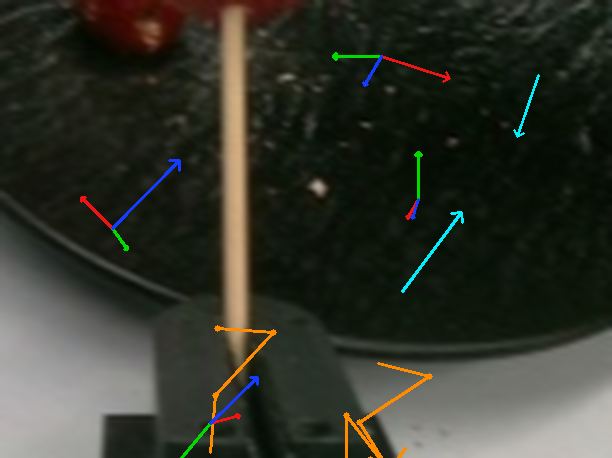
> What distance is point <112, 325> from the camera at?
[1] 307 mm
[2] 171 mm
2
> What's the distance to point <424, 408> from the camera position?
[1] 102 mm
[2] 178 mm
2
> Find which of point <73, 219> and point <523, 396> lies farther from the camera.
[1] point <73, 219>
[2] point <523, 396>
2
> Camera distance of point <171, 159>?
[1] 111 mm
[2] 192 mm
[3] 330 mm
2
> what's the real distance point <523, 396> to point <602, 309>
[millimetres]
24 mm
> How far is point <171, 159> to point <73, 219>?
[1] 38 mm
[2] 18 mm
1
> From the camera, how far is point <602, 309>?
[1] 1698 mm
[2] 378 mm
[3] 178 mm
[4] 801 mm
3
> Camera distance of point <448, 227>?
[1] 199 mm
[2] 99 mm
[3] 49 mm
1
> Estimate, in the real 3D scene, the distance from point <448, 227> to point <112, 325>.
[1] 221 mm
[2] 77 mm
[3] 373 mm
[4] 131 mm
2
